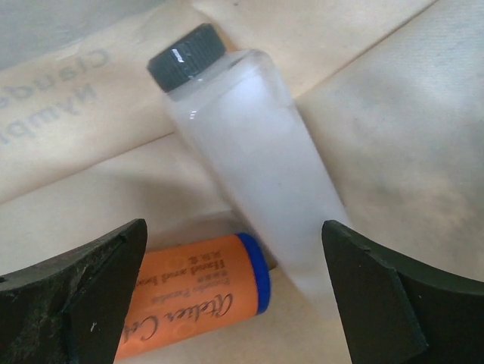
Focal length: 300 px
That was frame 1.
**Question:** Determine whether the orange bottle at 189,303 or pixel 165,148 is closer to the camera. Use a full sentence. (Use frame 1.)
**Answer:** From the camera's viewpoint, the closer of the orange bottle at 189,303 and pixel 165,148 is the orange bottle at 189,303.

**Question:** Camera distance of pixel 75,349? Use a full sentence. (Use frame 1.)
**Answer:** From the lens, pixel 75,349 is about 84 mm away.

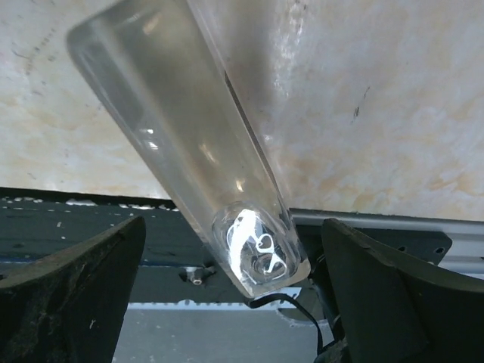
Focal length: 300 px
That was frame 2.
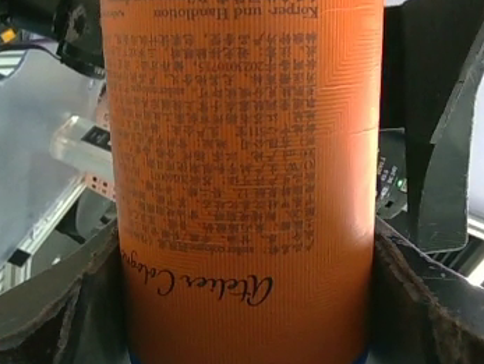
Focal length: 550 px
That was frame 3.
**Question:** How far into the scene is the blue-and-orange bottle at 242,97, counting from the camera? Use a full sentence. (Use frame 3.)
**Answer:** In camera coordinates, the blue-and-orange bottle at 242,97 has a depth of 85 mm.

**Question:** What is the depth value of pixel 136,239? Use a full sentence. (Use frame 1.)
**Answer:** The camera is separated from pixel 136,239 by 136 mm.

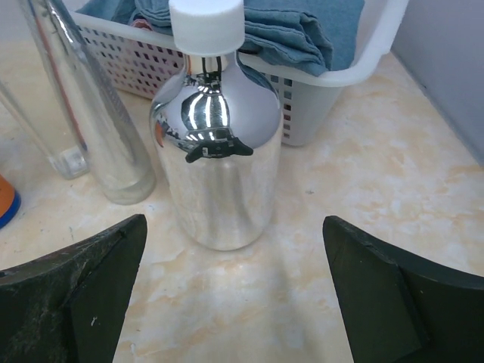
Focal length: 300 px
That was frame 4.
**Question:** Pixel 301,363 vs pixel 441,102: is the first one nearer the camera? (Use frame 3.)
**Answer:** yes

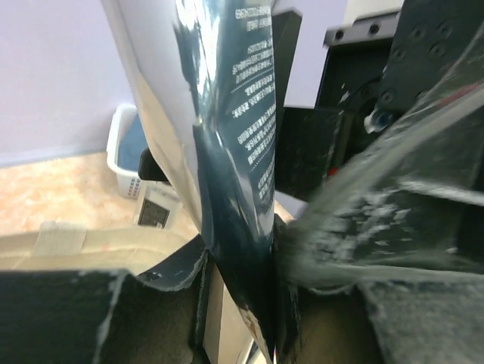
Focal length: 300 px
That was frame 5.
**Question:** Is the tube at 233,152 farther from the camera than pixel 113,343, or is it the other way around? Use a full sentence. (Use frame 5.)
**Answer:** Comparing how far the tube at 233,152 and pixel 113,343 are from the camera, the farther is the tube at 233,152.

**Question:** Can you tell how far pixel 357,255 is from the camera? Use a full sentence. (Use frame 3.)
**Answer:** From the lens, pixel 357,255 is about 103 mm away.

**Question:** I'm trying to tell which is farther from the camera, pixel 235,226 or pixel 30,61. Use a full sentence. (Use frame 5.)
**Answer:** Between pixel 235,226 and pixel 30,61, the greater distance from the camera belongs to pixel 30,61.

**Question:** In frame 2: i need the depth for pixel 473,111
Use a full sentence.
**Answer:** Pixel 473,111 has a depth from the camera of 204 mm.

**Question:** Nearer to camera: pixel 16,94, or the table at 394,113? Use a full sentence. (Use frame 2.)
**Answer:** Checking pixel 16,94 against the table at 394,113, the one with less depth is pixel 16,94.

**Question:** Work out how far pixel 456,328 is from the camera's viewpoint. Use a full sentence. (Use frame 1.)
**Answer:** Pixel 456,328 sits 61 mm from the camera.

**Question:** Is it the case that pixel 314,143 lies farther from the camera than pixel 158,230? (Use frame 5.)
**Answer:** no

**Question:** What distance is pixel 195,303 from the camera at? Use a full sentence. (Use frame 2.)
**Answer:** Pixel 195,303 appears at a camera distance of 289 mm.

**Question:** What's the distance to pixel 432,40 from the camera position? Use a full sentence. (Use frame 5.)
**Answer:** The camera is separated from pixel 432,40 by 114 mm.

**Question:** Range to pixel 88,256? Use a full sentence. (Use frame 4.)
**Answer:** Along the camera's viewing axis, pixel 88,256 is 95 mm out.

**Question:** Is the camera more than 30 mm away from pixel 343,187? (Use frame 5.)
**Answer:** yes

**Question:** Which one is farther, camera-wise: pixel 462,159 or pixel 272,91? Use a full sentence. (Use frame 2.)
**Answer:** Given pixel 462,159 and pixel 272,91, the farther one from the lens is pixel 462,159.

